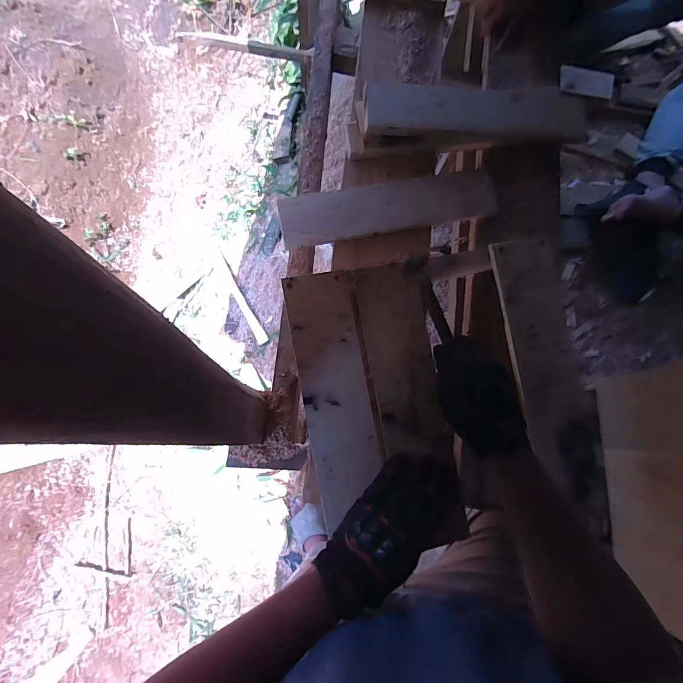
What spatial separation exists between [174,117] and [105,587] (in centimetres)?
251.1

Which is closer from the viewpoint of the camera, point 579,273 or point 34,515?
point 579,273

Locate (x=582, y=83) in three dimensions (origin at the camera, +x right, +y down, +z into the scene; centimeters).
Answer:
(95.3, -101.9, 144.8)

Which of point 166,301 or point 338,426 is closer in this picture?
point 338,426

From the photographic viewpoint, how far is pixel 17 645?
143.9cm

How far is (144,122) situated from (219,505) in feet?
7.39

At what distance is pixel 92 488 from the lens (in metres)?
1.61

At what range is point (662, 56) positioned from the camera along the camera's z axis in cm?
171.4

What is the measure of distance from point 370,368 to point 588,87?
1.71m

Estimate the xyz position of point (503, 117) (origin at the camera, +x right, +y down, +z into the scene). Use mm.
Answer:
(297, -409, 671)

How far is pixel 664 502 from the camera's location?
86.0 centimetres

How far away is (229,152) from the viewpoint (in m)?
2.16

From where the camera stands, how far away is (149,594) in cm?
140.3

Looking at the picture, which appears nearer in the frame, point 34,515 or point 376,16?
point 376,16

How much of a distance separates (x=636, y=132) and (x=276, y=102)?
171.1 cm

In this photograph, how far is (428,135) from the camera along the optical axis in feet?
2.11

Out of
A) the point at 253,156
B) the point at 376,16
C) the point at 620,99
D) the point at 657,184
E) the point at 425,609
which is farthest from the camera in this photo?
the point at 253,156

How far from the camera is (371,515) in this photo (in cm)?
43.3

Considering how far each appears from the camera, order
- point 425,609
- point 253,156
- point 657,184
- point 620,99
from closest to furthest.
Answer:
point 425,609, point 657,184, point 620,99, point 253,156

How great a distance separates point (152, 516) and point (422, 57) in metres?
1.78

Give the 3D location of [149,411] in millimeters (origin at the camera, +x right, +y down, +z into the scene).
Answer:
(-124, 45, 238)

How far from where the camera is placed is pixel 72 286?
18.0 centimetres

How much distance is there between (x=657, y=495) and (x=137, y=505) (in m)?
1.80
